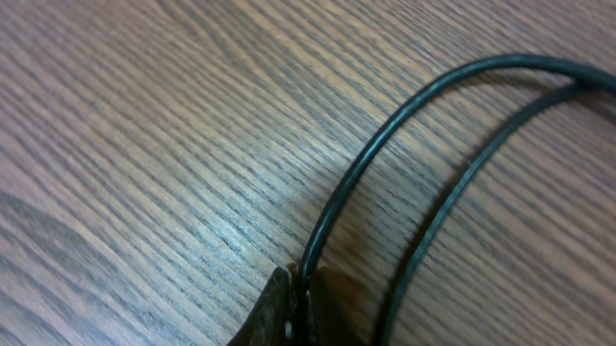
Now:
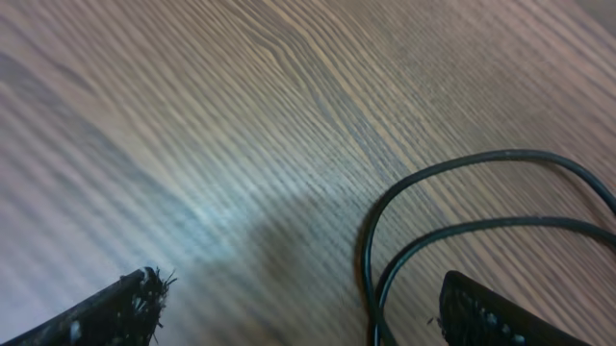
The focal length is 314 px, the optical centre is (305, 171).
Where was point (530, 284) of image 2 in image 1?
[593, 251]
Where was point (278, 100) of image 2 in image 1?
[172, 60]
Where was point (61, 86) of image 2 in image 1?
out of view
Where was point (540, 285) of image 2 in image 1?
[610, 250]
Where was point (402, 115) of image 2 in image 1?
[349, 40]
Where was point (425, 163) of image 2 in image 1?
[395, 101]
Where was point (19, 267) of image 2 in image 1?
out of view
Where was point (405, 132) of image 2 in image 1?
[357, 62]
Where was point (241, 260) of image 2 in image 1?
[150, 289]
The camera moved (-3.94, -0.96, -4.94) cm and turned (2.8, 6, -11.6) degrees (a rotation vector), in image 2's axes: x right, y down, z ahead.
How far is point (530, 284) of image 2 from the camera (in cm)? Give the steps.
In image 1: (593, 251)
Lens distortion: small
Corrected for the turn = (593, 251) rotated by (-2.8, -6, 11.6) degrees = (521, 310)
Parallax in y = 310 - 284 = 26 px
Pixels from centre = 310 - 171 = 139 px
Depth = (focal length · move down - pixels from centre · move ahead) / parallax = (314 · (-0.96) - 139 · (-4.94)) / 26 = (-301.44 - (-686.66)) / 26 = 385.22 / 26 = 14.8 cm
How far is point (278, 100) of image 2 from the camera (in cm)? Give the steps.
In image 1: (172, 60)
Lens distortion: small
Corrected for the turn = (172, 60) rotated by (-2.8, -6, 11.6) degrees = (159, 44)
Parallax in x = 159 - 278 = -119 px
Pixels from centre = 159 - 305 = -146 px
Depth = (focal length · move right - pixels from centre · move ahead) / parallax = (314 · (-3.94) - (-146) · (-4.94)) / (-119) = (-1237.16 - 721.24) / (-119) = -1958.4 / (-119) = 16.5 cm
